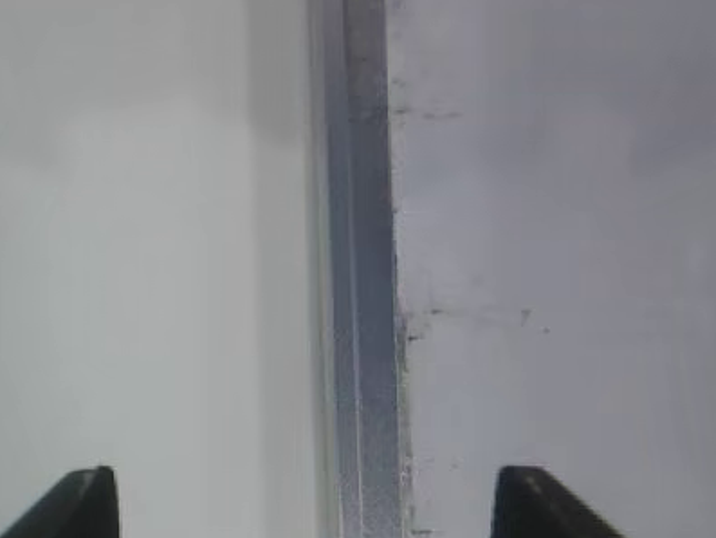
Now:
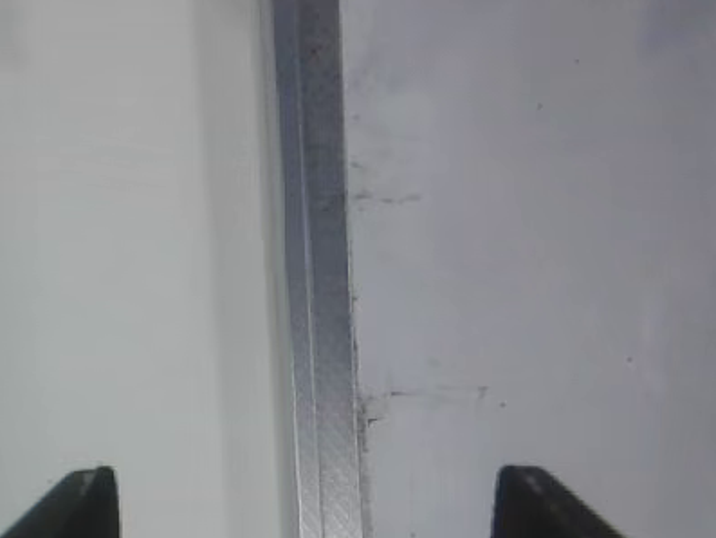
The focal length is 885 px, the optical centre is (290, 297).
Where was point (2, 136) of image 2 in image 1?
[60, 36]
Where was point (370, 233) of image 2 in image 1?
[411, 147]
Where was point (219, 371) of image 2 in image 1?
[257, 281]
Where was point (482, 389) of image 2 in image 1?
[525, 314]
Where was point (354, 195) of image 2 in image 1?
[396, 110]
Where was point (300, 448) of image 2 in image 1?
[338, 364]
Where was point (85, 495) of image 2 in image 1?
on the gripper
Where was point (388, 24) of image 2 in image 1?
out of view
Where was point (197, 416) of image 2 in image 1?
[234, 327]
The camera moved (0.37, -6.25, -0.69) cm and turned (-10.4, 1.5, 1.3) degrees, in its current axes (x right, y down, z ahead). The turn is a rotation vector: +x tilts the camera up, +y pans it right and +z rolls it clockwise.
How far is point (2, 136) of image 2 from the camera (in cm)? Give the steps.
Same point in image 1: (60, 36)
Lens distortion: small
With the camera's turn undone = (60, 36) rotated by (10.4, -1.5, -1.3) degrees = (9, -147)
Parallax in y = -147 - 136 = -283 px
Pixels from centre = -147 - 297 = -444 px
Depth = (focal length * move down - pixels from centre * move ahead) / parallax = (885 * (-6.25) - (-444) * (-0.69)) / (-283) = (-5531.25 - 306.36) / (-283) = -5837.61 / (-283) = 20.6 cm
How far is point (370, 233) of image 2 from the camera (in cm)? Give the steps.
Same point in image 1: (411, 147)
Lens distortion: small
With the camera's turn undone = (411, 147) rotated by (10.4, -1.5, -1.3) degrees = (387, -27)
Parallax in y = -27 - 233 = -260 px
Pixels from centre = -27 - 297 = -324 px
Depth = (focal length * move down - pixels from centre * move ahead) / parallax = (885 * (-6.25) - (-324) * (-0.69)) / (-260) = (-5531.25 - 223.56) / (-260) = -5754.81 / (-260) = 22.1 cm
